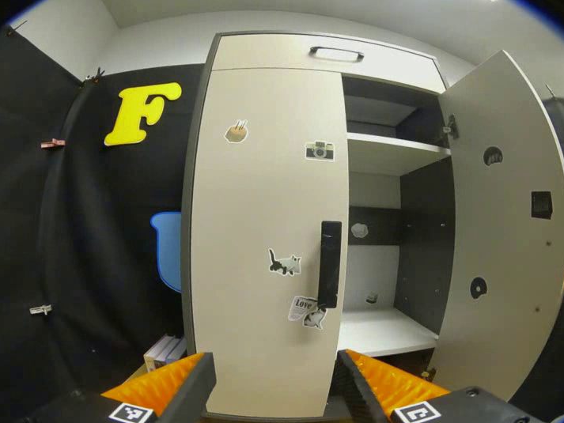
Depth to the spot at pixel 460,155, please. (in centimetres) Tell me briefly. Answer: 39.3 cm from the camera.
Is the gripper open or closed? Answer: It is open.
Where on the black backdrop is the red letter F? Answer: The letter F is yellow, not red, and it is on the upper left of the backdrop.
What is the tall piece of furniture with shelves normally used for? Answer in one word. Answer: Storage
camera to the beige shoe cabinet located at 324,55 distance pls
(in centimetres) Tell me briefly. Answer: It's roughly 43.7 cm from the lens.
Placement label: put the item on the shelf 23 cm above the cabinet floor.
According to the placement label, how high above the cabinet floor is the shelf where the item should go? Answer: The shelf is 23 cm above the cabinet floor.
